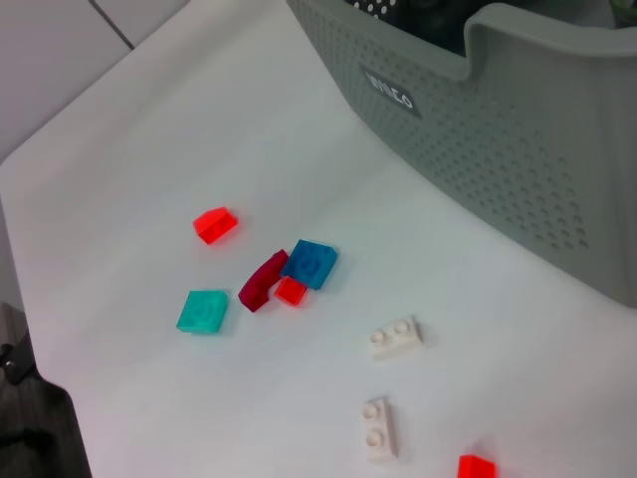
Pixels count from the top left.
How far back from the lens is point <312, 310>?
~42.3 centimeters

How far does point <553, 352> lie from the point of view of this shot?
~32.9 centimeters

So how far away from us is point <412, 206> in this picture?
~43.0 centimeters

